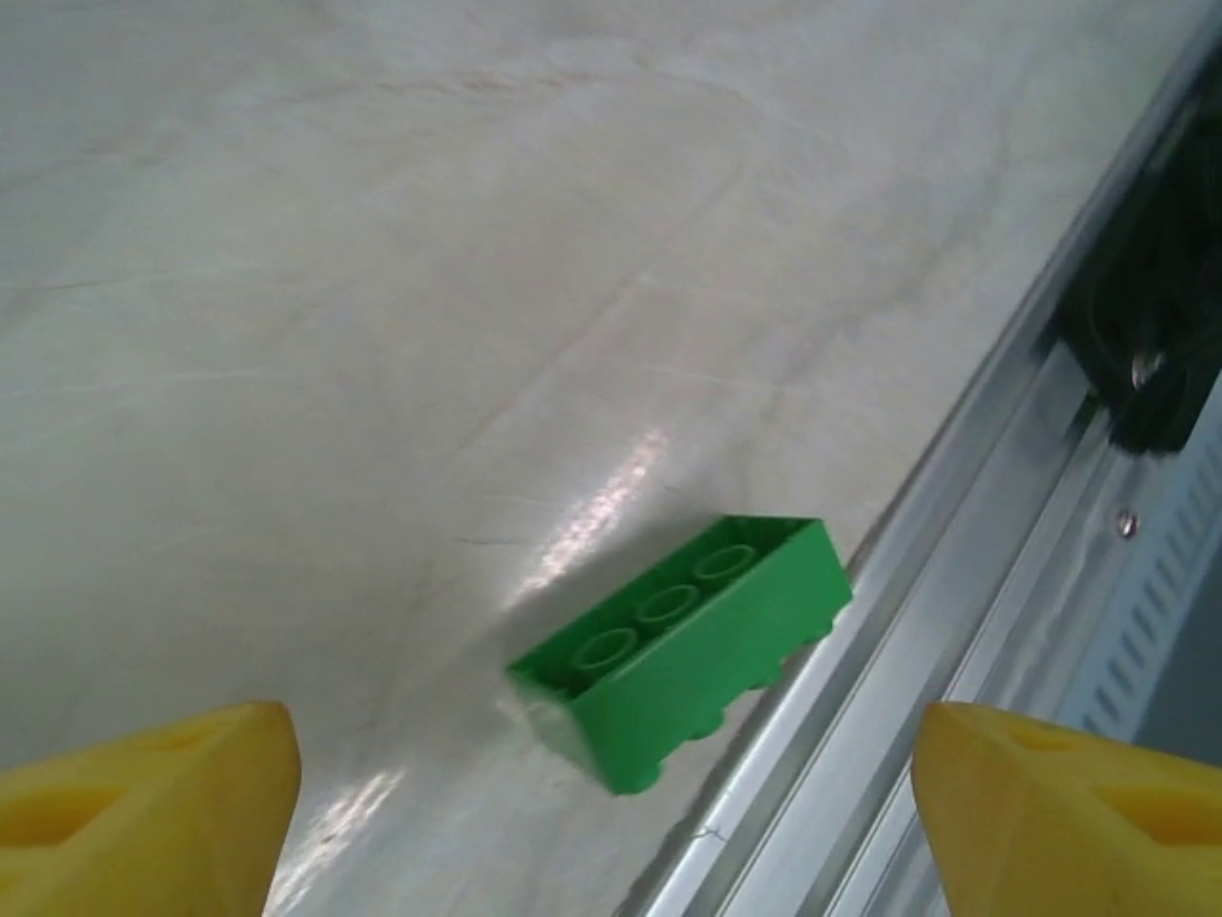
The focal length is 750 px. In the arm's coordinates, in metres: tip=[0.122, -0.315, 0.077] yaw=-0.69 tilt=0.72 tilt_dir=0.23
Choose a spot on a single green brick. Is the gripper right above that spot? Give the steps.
Single green brick: pixel (684, 646)
Going straight down, the gripper lands at: (458, 669)
Gap right in the picture: about 0.033 m
Gap up in the picture: about 0.005 m
Picture right, in the arm's axes = (cos(yaw), sin(yaw)) = (cos(-0.69), sin(-0.69)) = (0.771, -0.637)
Picture up, in the arm's axes = (-sin(yaw), cos(yaw)) = (0.637, 0.771)
Move = gap right * picture right + gap up * picture up = 0.033 * (0.771, -0.637) + 0.005 * (0.637, 0.771) = (0.029, -0.017) m
Target = tip + move = (0.122, -0.315) + (0.029, -0.017) = (0.151, -0.332) m
Distance to move = sqrt(0.029^2 + (-0.017)^2) = 0.034 m
Lined up (within 0.02 m)? 0.034 >= 0.02, so no
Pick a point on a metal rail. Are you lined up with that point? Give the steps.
Metal rail: pixel (917, 631)
Going straight down, the gripper lands at: (458, 669)
Gap right in the picture: about 0.125 m
Gap up in the picture: about -0.001 m
Picture right, in the arm's axes = (cos(yaw), sin(yaw)) = (cos(-0.69), sin(-0.69)) = (0.771, -0.637)
Picture up, in the arm's axes = (-sin(yaw), cos(yaw)) = (0.637, 0.771)
Move = gap right * picture right + gap up * picture up = 0.125 * (0.771, -0.637) + (-0.001) * (0.637, 0.771) = (0.096, -0.080) m
Target = tip + move = (0.122, -0.315) + (0.096, -0.080) = (0.218, -0.395) m
Distance to move = sqrt(0.096^2 + (-0.080)^2) = 0.125 m
Lined up (within 0.02 m)? 0.125 >= 0.02, so no
